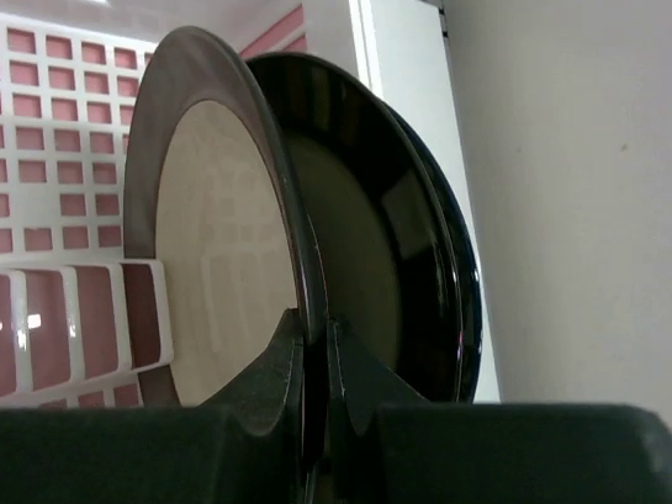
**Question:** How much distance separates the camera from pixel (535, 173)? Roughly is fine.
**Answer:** roughly 57cm

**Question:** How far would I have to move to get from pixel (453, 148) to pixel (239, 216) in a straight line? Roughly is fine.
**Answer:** roughly 41cm

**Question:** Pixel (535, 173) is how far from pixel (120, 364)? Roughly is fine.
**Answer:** roughly 49cm

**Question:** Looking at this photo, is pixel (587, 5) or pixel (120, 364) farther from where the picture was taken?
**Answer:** pixel (587, 5)

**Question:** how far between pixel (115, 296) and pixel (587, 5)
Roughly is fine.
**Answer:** roughly 54cm

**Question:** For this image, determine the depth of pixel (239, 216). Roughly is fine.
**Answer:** roughly 20cm

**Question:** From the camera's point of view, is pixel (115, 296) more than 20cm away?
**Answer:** yes

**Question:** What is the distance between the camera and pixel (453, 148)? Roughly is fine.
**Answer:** roughly 56cm

